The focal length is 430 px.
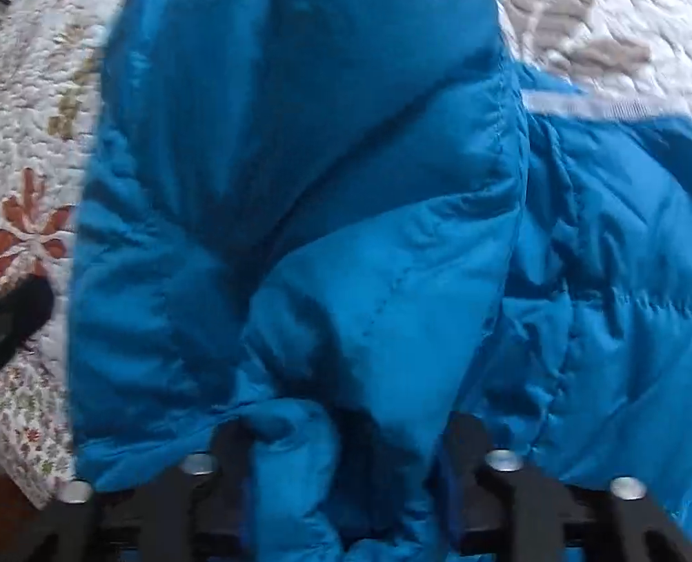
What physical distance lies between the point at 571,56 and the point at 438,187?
0.497 ft

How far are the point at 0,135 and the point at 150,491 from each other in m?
0.511

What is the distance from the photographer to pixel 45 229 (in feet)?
0.933

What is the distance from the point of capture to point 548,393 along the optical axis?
114mm

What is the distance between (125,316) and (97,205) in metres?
0.042

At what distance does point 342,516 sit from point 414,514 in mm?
19

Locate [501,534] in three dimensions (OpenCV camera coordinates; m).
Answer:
(0.027, 0.044, 0.060)

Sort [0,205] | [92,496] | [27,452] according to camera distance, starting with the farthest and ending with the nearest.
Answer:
[0,205], [27,452], [92,496]

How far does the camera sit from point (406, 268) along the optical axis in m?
0.094

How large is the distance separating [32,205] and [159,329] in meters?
0.290

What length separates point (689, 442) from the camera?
0.307ft

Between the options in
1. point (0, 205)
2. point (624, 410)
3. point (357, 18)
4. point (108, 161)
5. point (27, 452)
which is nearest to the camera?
point (357, 18)

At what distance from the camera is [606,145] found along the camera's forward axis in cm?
12.1

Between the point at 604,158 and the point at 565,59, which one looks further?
the point at 565,59

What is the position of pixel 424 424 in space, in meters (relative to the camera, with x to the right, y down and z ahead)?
(0.017, 0.031, 0.086)

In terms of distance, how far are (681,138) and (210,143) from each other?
6.25 inches

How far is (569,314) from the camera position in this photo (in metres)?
0.117

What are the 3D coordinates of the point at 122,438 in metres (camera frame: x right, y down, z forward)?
(-0.081, 0.057, 0.131)

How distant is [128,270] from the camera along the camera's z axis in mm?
128

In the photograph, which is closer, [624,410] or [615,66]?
[624,410]

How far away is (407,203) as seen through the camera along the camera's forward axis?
0.321 ft

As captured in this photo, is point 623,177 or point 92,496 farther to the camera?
point 623,177

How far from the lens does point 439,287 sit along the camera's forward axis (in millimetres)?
94
